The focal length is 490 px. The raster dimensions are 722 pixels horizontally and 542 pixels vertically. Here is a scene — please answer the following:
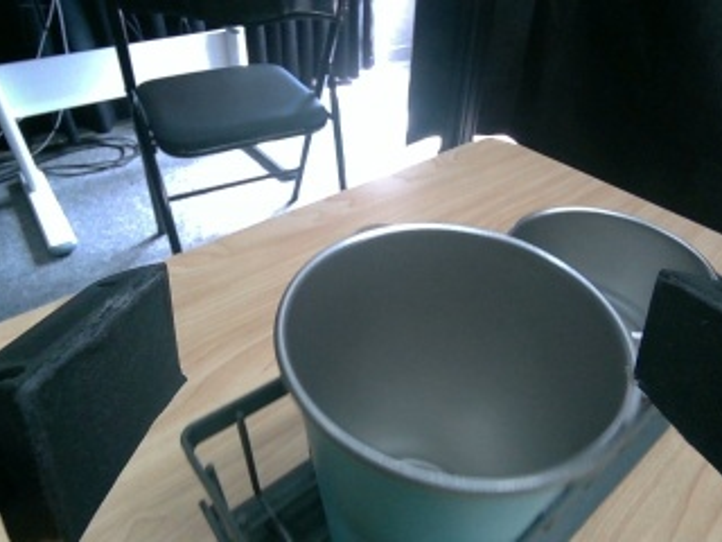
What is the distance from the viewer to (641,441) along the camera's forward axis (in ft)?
0.841

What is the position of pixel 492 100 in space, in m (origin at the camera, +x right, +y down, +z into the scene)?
(0.412, -0.532, 1.525)

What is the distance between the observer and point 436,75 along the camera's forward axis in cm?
147.6

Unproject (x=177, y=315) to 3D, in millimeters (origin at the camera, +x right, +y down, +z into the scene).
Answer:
(-128, 31, 340)

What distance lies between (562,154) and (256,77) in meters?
0.924

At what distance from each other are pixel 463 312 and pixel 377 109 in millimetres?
2177

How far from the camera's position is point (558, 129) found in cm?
146.3

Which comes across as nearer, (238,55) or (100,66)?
(100,66)

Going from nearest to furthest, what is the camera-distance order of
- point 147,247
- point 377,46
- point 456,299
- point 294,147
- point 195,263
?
point 456,299, point 195,263, point 147,247, point 294,147, point 377,46

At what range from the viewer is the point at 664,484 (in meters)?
0.254

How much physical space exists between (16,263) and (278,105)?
87.3 centimetres

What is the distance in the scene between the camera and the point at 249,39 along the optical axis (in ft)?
6.528

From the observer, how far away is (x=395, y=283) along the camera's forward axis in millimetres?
160

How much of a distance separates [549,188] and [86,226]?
1409mm

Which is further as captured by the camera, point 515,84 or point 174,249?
point 515,84

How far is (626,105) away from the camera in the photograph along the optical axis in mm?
1257

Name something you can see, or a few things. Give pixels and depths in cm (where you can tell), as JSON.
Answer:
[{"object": "teal cup", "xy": [459, 373]}, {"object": "steel cup", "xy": [605, 249], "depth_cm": 22.3}]

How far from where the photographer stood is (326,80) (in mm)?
1134
